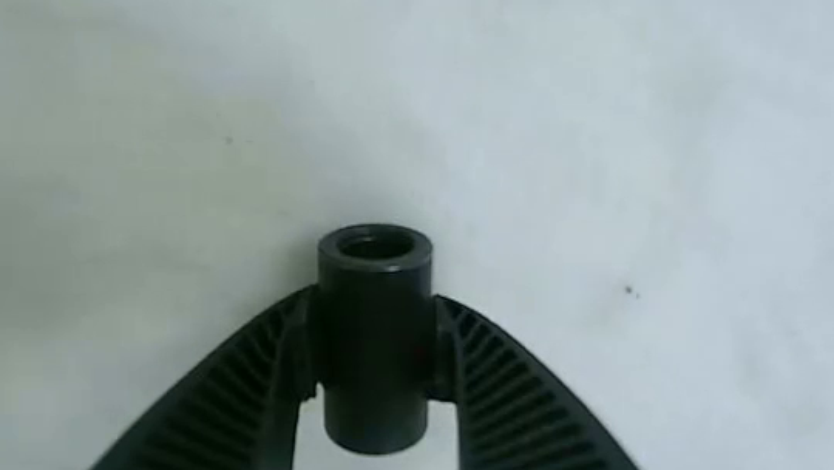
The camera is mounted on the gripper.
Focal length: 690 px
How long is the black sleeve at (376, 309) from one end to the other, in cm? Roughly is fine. About 4 centimetres, I think.
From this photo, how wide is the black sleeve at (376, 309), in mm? About 25 millimetres across.
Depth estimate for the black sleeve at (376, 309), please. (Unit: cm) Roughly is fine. Its depth is about 12 centimetres.
